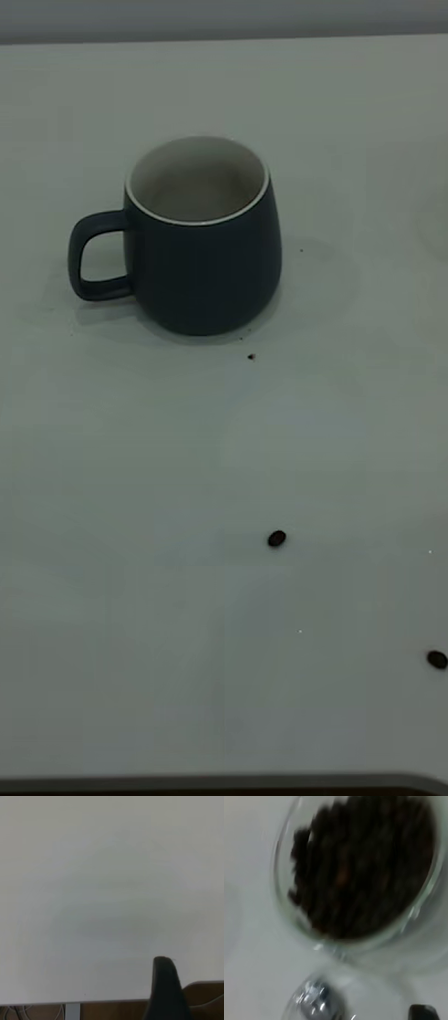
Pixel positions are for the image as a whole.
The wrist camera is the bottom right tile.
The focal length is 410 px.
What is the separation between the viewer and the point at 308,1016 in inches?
10.78

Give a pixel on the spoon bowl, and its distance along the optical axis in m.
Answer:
(317, 999), 0.273 m

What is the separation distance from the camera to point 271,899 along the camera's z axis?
0.31 meters

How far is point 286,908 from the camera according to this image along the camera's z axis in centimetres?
20.9

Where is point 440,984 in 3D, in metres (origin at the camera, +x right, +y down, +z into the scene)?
(0.060, 0.044, 0.235)

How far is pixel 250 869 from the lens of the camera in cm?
32.7

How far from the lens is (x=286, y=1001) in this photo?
28.5 centimetres

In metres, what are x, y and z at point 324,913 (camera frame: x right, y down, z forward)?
(-0.006, 0.003, 0.200)

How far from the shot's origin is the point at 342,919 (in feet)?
0.64

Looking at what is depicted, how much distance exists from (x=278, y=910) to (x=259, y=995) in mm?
62

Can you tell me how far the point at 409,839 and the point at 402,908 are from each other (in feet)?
0.10

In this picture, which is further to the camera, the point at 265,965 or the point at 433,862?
the point at 265,965

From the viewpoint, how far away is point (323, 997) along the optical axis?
0.27m

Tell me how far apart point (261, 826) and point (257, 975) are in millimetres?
116

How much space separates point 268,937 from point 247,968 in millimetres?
29

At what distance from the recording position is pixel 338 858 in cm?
20.4

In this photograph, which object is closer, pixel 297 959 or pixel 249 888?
pixel 297 959
